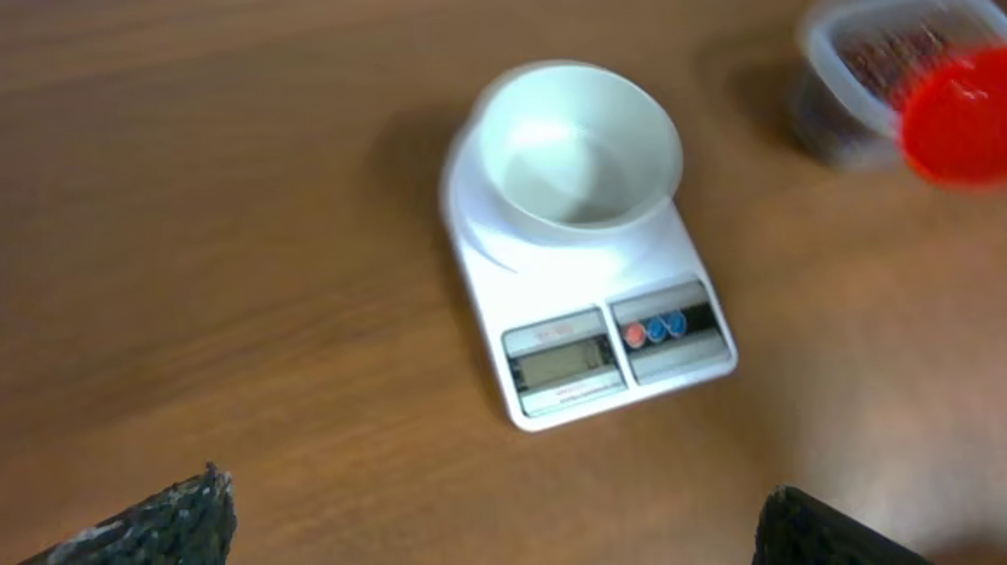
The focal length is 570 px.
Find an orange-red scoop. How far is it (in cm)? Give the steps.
Position in the image: (980, 113)
Endpoints: (980, 52), (980, 184)
Apparent span = 184 - 52 = 132 px
Real span ≈ 5.5 cm
Distance = focal length × real span / apparent span = 570 × 5.5 / 132 = 23.8 cm
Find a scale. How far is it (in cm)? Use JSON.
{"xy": [605, 331], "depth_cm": 35.5}
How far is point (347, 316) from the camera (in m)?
0.37
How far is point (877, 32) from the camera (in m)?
0.44
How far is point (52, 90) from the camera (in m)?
0.41
